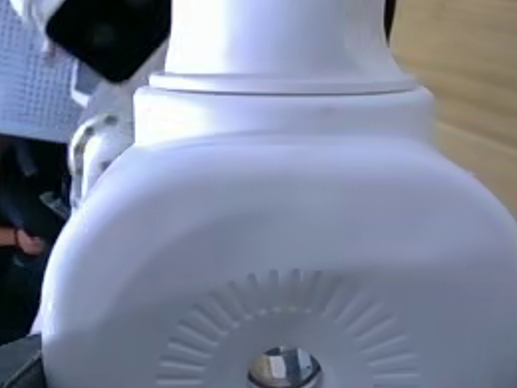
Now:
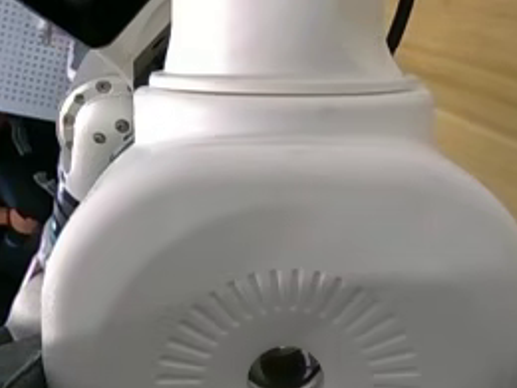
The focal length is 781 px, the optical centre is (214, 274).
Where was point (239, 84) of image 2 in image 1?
moved
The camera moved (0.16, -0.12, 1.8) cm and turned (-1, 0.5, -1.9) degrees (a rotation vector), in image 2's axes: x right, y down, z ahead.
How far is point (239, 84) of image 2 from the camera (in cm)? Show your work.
Match in image 1: it moved, so can't triangulate
Depth ~ 8.4 cm
